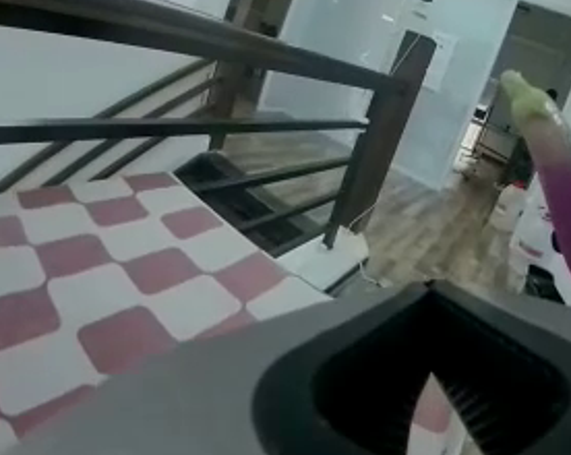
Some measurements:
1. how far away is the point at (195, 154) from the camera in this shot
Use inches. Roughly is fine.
100
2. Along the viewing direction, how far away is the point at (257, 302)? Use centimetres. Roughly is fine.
43
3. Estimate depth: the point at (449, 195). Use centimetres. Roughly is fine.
318
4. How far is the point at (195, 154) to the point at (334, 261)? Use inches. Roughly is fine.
60
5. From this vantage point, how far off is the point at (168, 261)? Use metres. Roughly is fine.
0.45
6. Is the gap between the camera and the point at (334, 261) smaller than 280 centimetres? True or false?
true
